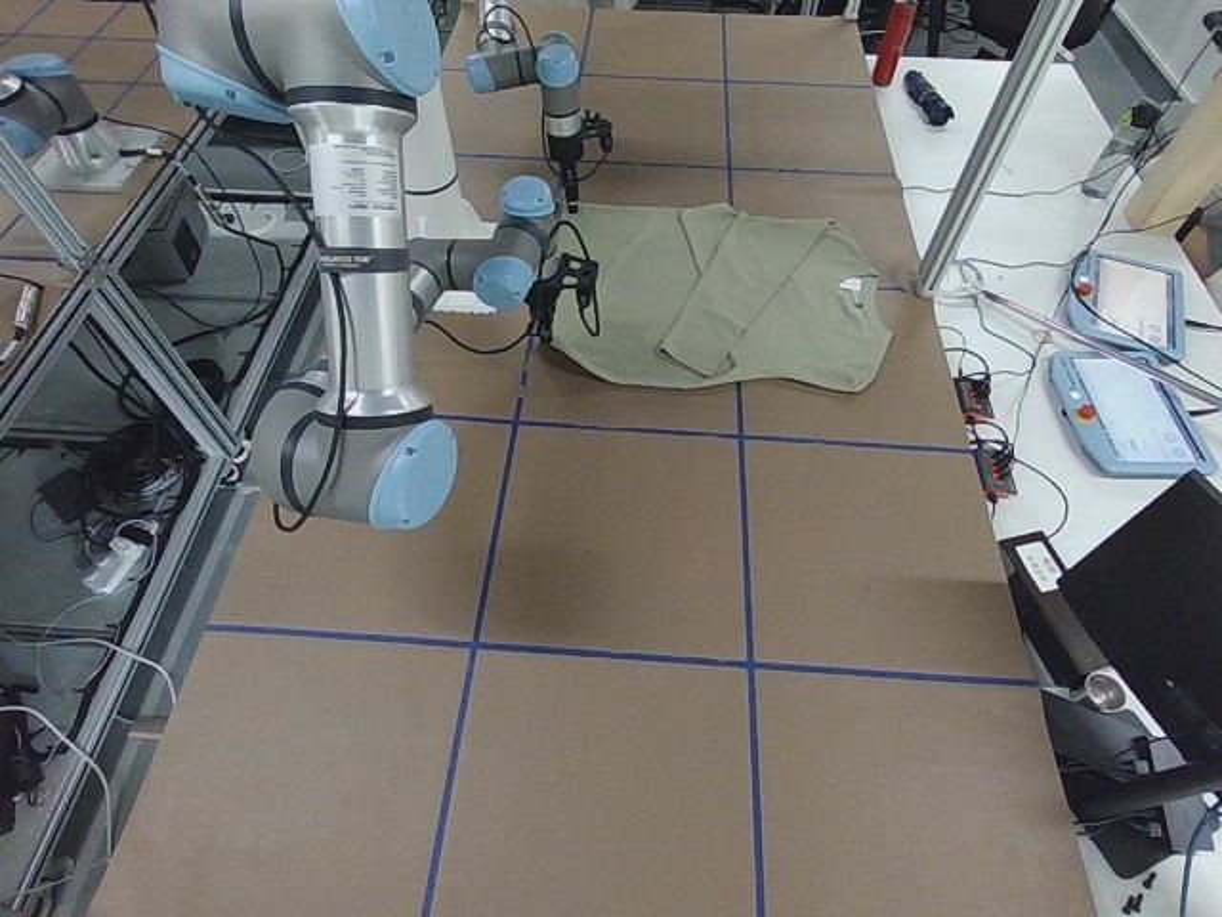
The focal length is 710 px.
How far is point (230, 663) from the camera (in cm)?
100.7
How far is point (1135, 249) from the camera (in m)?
1.69
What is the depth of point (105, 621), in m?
1.79
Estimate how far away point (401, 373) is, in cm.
70.7
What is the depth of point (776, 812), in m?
0.90
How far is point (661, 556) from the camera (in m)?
1.10
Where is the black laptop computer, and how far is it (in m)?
(1148, 595), 0.873 m
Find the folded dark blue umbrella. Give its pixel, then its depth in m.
(936, 109), 1.971 m
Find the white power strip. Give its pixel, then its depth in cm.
(115, 568), 186.2 cm
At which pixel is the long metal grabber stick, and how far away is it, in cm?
(1125, 356), 143.3 cm
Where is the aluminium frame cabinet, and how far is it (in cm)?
(144, 404), 207.9 cm
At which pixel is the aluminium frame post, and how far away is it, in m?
(1045, 31), 1.018 m
